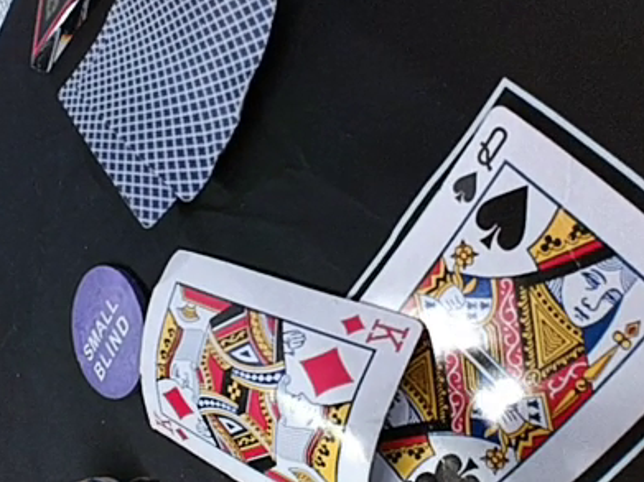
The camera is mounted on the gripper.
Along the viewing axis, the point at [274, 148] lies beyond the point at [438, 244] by three centimetres.
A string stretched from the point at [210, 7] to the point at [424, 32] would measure seven centimetres.
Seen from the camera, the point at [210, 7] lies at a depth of fifteen centimetres.
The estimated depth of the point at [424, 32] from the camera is twelve centimetres.
